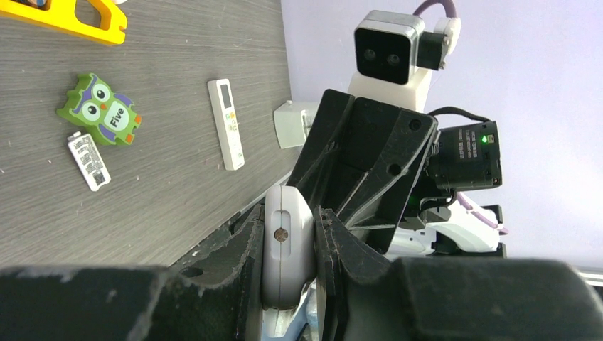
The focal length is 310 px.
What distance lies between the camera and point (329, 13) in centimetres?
74.2

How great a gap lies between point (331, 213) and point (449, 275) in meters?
0.094

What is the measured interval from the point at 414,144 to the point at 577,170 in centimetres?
73.2

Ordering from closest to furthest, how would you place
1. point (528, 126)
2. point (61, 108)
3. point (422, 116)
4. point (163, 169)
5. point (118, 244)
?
point (422, 116) < point (61, 108) < point (118, 244) < point (163, 169) < point (528, 126)

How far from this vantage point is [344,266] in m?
0.073

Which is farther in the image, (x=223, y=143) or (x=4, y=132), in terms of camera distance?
(x=223, y=143)

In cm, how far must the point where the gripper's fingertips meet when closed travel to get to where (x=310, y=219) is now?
2.9

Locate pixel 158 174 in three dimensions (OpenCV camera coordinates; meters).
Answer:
(-0.183, 0.004, 0.393)

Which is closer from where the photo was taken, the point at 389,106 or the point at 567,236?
the point at 389,106

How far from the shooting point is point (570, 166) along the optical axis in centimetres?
68.1

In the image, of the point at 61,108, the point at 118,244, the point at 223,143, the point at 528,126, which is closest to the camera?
the point at 61,108

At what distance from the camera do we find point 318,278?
108mm

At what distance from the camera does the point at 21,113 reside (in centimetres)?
25.5

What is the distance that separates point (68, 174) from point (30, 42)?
11.8cm

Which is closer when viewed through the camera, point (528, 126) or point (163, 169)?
point (163, 169)

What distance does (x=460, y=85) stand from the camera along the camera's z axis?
69.9 cm

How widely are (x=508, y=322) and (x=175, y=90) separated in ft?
1.484

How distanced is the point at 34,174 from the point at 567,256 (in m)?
1.020

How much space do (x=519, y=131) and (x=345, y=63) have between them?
43.1 cm

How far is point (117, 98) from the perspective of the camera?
318 millimetres

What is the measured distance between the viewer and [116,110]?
1.039 feet

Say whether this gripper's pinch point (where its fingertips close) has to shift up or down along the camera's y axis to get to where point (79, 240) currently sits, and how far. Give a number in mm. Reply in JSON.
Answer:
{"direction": "down", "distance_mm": 50}

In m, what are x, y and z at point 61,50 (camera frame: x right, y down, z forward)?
(-0.224, -0.114, 0.284)

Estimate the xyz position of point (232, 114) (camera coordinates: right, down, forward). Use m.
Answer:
(-0.116, -0.096, 0.514)

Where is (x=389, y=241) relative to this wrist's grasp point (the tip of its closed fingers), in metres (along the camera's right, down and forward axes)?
(0.067, 0.032, 0.072)

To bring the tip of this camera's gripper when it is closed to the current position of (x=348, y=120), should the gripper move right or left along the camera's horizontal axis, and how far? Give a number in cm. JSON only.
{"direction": "right", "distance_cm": 3.7}

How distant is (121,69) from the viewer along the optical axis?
0.343 metres
